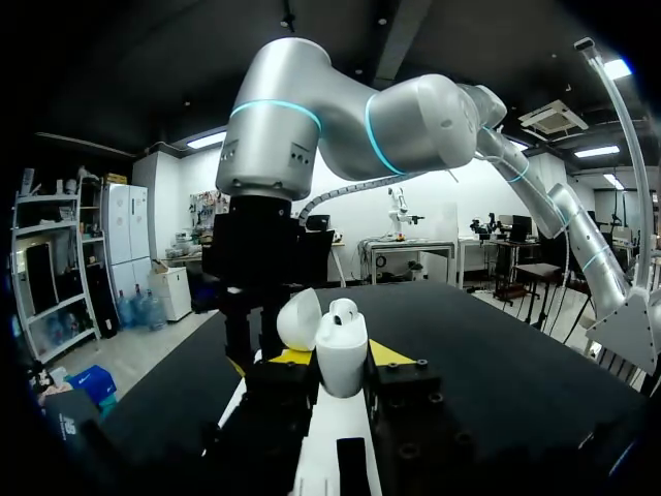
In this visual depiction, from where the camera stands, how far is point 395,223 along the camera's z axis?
2.739 m

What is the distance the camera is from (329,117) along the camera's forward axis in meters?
0.174

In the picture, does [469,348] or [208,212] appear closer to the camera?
[469,348]

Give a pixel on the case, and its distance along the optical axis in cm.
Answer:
(341, 357), 9.2 cm

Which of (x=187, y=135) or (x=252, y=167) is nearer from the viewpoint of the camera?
(x=252, y=167)

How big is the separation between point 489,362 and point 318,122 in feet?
1.233

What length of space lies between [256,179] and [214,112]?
3556 millimetres

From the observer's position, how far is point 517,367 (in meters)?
0.212

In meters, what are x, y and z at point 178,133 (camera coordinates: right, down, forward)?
(-2.672, -2.016, 2.249)

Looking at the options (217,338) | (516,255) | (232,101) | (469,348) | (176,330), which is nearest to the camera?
(469,348)

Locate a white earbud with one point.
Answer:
(343, 308)

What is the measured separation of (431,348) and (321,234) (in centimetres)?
186.7

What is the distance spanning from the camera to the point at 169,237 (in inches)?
105.00

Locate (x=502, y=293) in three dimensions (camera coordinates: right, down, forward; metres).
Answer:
(2.063, 0.445, 2.307)

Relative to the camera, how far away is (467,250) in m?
3.241

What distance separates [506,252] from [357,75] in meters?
3.498

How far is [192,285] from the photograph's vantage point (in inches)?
99.96

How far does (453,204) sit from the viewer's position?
267.6 cm

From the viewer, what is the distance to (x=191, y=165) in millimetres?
2817
